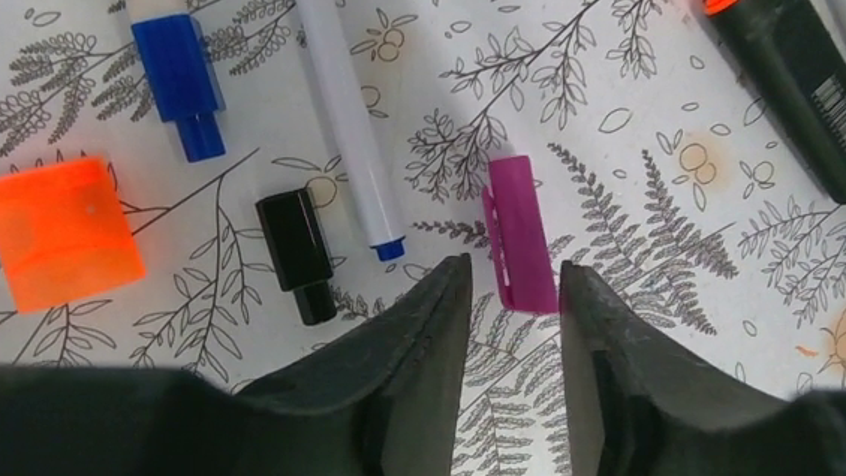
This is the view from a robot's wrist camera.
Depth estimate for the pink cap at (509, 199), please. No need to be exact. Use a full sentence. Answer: The image puts the pink cap at (509, 199) at a depth of 17 centimetres.
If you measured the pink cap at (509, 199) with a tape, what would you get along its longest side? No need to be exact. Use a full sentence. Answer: Physically, the pink cap at (509, 199) is about 4 centimetres in length.
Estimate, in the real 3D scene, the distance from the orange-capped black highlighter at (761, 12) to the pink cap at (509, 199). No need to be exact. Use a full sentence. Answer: The real-world distance between the orange-capped black highlighter at (761, 12) and the pink cap at (509, 199) is approximately 9 centimetres.
